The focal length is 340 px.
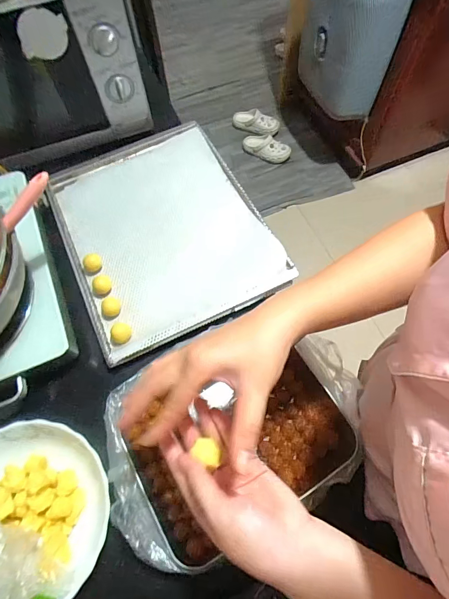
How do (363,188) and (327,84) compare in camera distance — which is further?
(363,188)

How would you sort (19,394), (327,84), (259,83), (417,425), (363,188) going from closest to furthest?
1. (417,425)
2. (19,394)
3. (327,84)
4. (363,188)
5. (259,83)

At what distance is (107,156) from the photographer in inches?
25.83

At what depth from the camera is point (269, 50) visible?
83.89 inches

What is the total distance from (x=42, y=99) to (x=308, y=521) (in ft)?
2.71

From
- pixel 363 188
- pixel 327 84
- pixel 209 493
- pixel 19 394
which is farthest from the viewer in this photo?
pixel 363 188

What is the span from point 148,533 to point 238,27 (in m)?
2.75

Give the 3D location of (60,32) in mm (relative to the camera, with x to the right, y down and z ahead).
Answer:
(-241, -392, 501)

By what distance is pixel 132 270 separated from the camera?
1.893 feet

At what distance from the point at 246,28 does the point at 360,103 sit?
136.7cm

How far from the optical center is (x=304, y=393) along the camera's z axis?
47.0 cm

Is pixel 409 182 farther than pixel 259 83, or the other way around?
pixel 259 83

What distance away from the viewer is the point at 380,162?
1614 mm

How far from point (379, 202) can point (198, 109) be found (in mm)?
1201

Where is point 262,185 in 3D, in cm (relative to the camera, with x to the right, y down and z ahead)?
(19.2, -57.6, 172.0)

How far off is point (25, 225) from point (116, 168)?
0.701ft

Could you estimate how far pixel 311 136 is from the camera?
175.9cm

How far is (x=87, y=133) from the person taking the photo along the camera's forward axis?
2.153ft

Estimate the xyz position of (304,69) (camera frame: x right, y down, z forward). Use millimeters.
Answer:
(315, -904, 1339)

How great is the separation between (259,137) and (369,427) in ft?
5.60

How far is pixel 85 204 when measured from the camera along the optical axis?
24.63 inches

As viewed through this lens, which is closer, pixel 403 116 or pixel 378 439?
pixel 378 439

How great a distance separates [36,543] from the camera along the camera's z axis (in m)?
0.36
